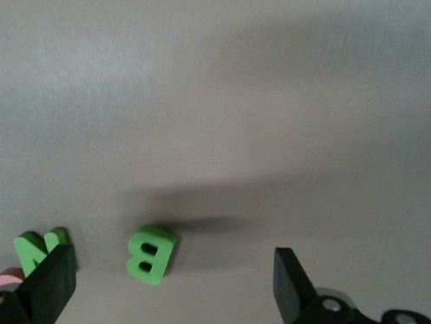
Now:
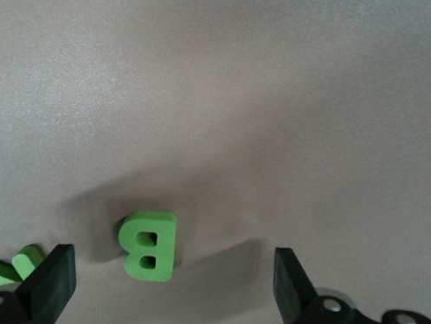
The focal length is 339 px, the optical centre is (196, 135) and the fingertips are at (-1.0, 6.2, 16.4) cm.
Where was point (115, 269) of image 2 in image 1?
[119, 264]
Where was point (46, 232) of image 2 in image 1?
[75, 221]
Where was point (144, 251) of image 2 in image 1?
[144, 258]
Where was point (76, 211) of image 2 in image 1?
[101, 211]
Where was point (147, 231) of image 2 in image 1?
[151, 244]
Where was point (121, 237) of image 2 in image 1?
[130, 242]
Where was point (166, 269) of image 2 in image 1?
[157, 275]
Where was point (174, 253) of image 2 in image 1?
[167, 265]
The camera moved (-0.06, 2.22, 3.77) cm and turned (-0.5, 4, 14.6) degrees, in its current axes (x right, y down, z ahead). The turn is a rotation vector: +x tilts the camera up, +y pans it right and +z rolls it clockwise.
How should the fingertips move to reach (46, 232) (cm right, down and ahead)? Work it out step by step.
Same point in image 1: (75, 221)
Lens distortion: small
Without the rotation = (75, 221) rotated by (0.5, -4, -14.6) degrees = (74, 251)
Disparity in x = 74 - 46 = 28 px
Pixels from centre = 74 - 196 = -122 px
Depth = (focal length * move right - pixels from centre * move ahead) / disparity = (339 * (-0.06) - (-122) * 3.77) / 28 = (-20.34 - (-459.94)) / 28 = 439.6 / 28 = 15.7 cm
Right of the camera = (x - centre x) * depth / focal length = (46 - 196) * 15.7 / 339 = -6.9 cm
Down from the camera = (y - centre y) * depth / focal length = (232 - 135) * 15.7 / 339 = 4.5 cm
From the fingertips = (right, down, depth) - fingertips = (-6.9, 4.5, 15.7) - (-1.0, 6.2, 16.4) = (-5.9, -1.7, -0.7) cm
Would closing now pinch that exact spot? no
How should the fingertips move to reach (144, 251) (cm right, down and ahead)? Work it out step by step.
Same point in image 1: (144, 258)
Lens distortion: small
Without the rotation = (144, 258) rotated by (0.5, -4, -14.6) degrees = (153, 268)
Disparity in y = 268 - 251 = 17 px
Pixels from centre = 268 - 135 = 133 px
Depth = (focal length * move down - pixels from centre * move ahead) / disparity = (339 * 2.22 - 133 * 3.77) / 17 = (752.58 - 501.41) / 17 = 251.17 / 17 = 14.8 cm
Right of the camera = (x - centre x) * depth / focal length = (144 - 196) * 14.8 / 339 = -2.3 cm
Down from the camera = (y - centre y) * depth / focal length = (251 - 135) * 14.8 / 339 = 5.1 cm
From the fingertips = (right, down, depth) - fingertips = (-2.3, 5.1, 14.8) - (-1.0, 6.2, 16.4) = (-1.3, -1.1, -1.6) cm
Would closing now pinch that exact spot? maybe
